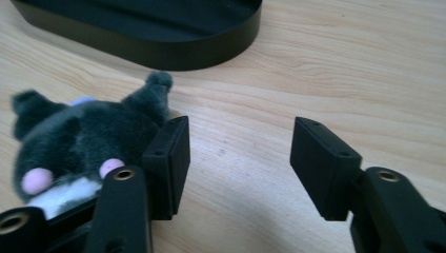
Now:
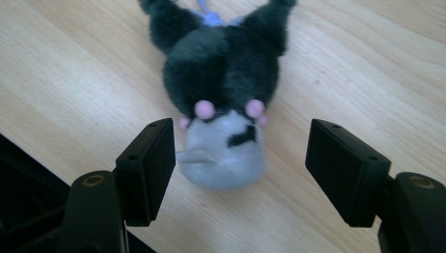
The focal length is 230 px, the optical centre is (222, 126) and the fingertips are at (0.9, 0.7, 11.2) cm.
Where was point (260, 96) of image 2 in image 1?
[120, 156]
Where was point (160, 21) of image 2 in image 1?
[26, 115]
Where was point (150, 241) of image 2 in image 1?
out of view
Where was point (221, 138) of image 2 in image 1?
[47, 208]
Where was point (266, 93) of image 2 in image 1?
[133, 154]
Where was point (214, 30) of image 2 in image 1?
[74, 105]
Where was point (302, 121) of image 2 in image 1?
[214, 199]
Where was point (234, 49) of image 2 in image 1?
[89, 113]
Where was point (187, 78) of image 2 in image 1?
[26, 151]
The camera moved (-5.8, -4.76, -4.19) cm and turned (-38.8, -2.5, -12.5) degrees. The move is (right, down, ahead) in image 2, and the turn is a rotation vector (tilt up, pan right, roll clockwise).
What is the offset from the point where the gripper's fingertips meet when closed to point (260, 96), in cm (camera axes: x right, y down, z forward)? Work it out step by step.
Match in image 1: (120, 156)
Lens distortion: small
Without the rotation = (120, 156) rotated by (38.8, 2.5, 12.5) degrees = (128, -40)
Shift in y = -40 - 96 = -136 px
Pixels from centre = -40 - 126 = -166 px
Depth = (focal length × move down - pixels from centre × move ahead) / shift = (230 × (-4.76) - (-166) × (-4.19)) / (-136) = (-1094.8 - 695.54) / (-136) = -1790.34 / (-136) = 13.2 cm
Right of the camera = (x - centre x) × depth / focal length = (260 - 222) × 13.2 / 230 = 2.2 cm
Down from the camera = (y - centre y) × depth / focal length = (96 - 126) × 13.2 / 230 = -1.7 cm
Offset = (right, down, depth) - fingertips = (2.2, -1.7, 13.2) - (0.9, 0.7, 11.2) = (1.3, -2.4, 2.0) cm
Between the fingers? no
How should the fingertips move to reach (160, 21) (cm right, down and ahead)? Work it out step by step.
Match in image 1: (26, 115)
Lens distortion: small
Without the rotation = (26, 115) rotated by (38.8, 2.5, 12.5) degrees = (-5, -140)
Shift in x = -5 - 160 = -165 px
Pixels from centre = -5 - 222 = -227 px
Depth = (focal length × move right - pixels from centre × move ahead) / shift = (230 × (-5.8) - (-227) × (-4.19)) / (-165) = (-1334 - 951.13) / (-165) = -2285.13 / (-165) = 13.8 cm
Right of the camera = (x - centre x) × depth / focal length = (160 - 222) × 13.8 / 230 = -3.7 cm
Down from the camera = (y - centre y) × depth / focal length = (21 - 126) × 13.8 / 230 = -6.3 cm
Offset = (right, down, depth) - fingertips = (-3.7, -6.3, 13.8) - (0.9, 0.7, 11.2) = (-4.6, -7.0, 2.6) cm
Between the fingers? no
